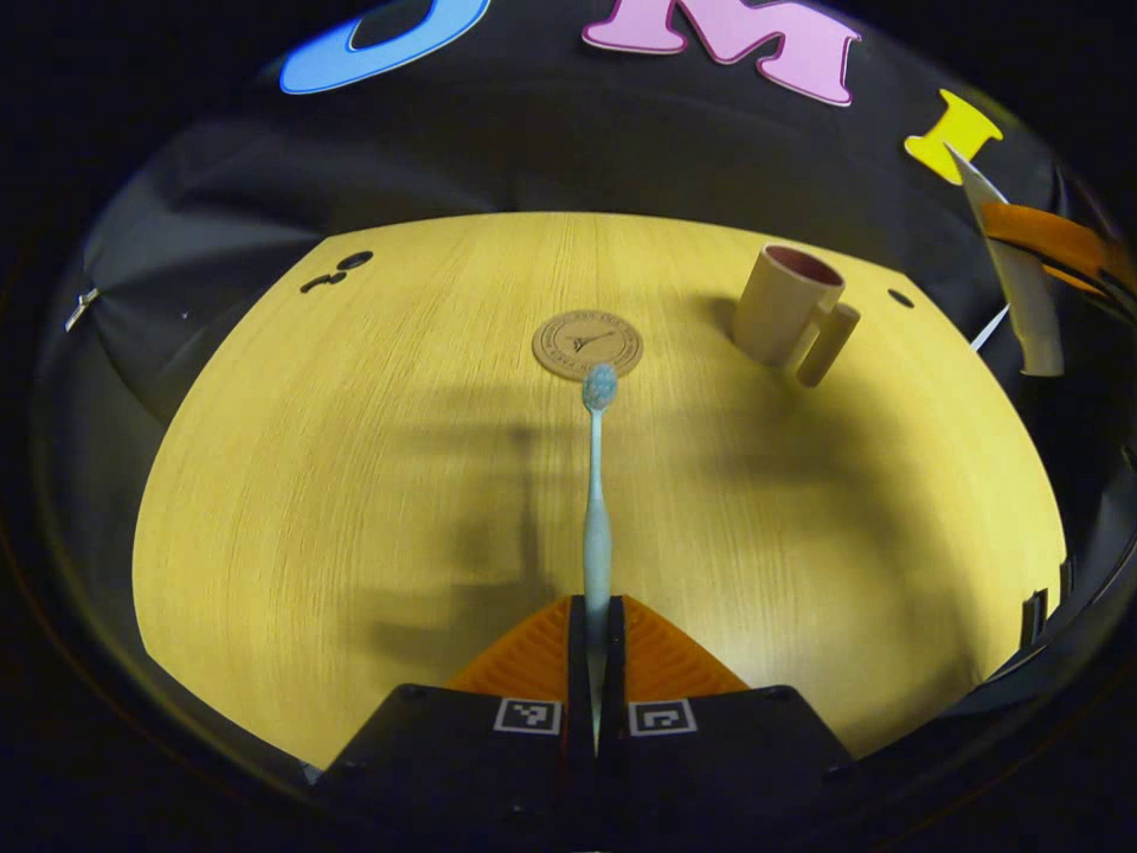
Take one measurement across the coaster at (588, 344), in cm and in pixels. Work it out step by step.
True size ≈ 9.2 cm
Edge pixels: (533, 352), (640, 336)
Size in the image = √((640 − 533)² + (352 − 336)²) = 108 px
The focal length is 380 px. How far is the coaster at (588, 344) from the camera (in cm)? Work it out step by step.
Distance from the camera = focal length × true size ÷ size in the image = 380 × 9.2 ÷ 108 = 32.4 cm
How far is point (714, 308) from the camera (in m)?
0.358
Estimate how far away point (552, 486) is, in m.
0.229
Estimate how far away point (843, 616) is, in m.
0.180
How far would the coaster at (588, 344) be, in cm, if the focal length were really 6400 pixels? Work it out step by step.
Distance from the camera = focal length × true size ÷ size in the image = 6400 × 9.2 ÷ 108 = 545.2 cm
